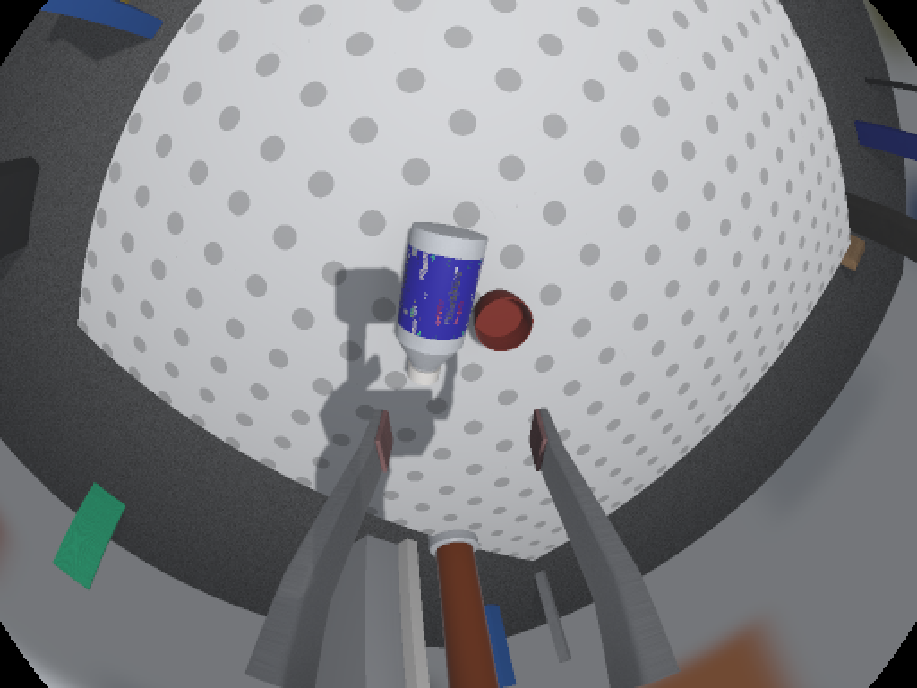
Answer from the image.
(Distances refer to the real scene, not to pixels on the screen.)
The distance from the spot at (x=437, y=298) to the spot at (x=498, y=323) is 0.096 m.
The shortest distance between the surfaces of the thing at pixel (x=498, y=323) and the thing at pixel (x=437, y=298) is 0.008 m.
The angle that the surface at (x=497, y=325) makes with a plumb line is 90 degrees.
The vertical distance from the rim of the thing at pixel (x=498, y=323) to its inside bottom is 0.023 m.
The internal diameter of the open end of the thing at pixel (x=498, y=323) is 0.052 m.
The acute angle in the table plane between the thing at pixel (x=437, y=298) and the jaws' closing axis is 78 degrees.
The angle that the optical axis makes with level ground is 60 degrees.
